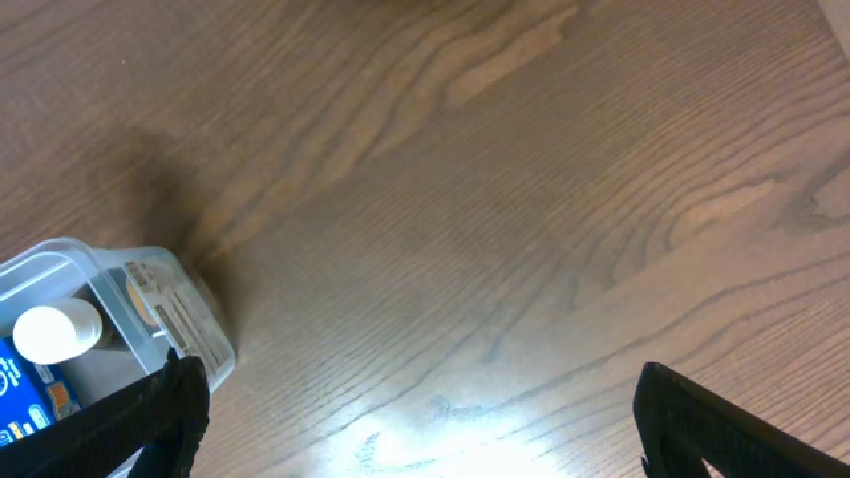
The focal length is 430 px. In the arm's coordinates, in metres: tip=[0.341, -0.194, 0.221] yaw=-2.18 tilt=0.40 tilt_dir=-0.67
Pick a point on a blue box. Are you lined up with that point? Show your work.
Blue box: pixel (36, 392)
Where the gripper would land: (413, 274)
Gap right in the picture ≈ -0.262 m
Gap up in the picture ≈ -0.081 m
Picture right, in the arm's axes = (cos(yaw), sin(yaw)) = (cos(-2.18), sin(-2.18)) = (-0.572, -0.820)
Picture up, in the arm's axes = (-sin(yaw), cos(yaw)) = (0.820, -0.572)
Move = gap right × picture right + gap up × picture up = -0.262 × (-0.572, -0.820) + (-0.081) × (0.820, -0.572) = (0.083, 0.261) m
Target = tip + move = (0.341, -0.194) + (0.083, 0.261) = (0.424, 0.067) m
Length of the move = √(0.083² + 0.261²) = 0.274 m
Lined up (within 0.02 m)? 0.274 ≥ 0.02, so no
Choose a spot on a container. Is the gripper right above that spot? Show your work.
Container: pixel (137, 283)
Where the gripper would land: (413, 274)
Gap right in the picture ≈ -0.164 m
Gap up in the picture ≈ 0.001 m
Picture right, in the arm's axes = (cos(yaw), sin(yaw)) = (cos(-2.18), sin(-2.18)) = (-0.572, -0.820)
Picture up, in the arm's axes = (-sin(yaw), cos(yaw)) = (0.820, -0.572)
Move = gap right × picture right + gap up × picture up = -0.164 × (-0.572, -0.820) + 0.001 × (0.820, -0.572) = (0.095, 0.134) m
Target = tip + move = (0.341, -0.194) + (0.095, 0.134) = (0.436, -0.060) m
Length of the move = √(0.095² + 0.134²) = 0.164 m
Lined up (within 0.02 m)? 0.164 ≥ 0.02, so no
